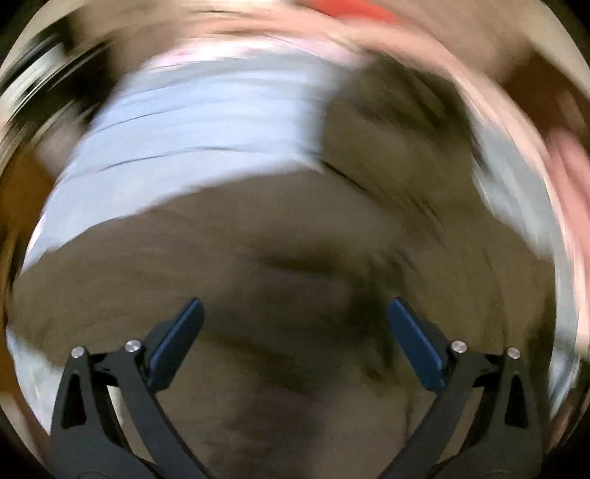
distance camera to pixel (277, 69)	45.2cm
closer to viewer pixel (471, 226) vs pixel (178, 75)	Pixel (471, 226)
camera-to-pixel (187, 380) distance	16.0cm
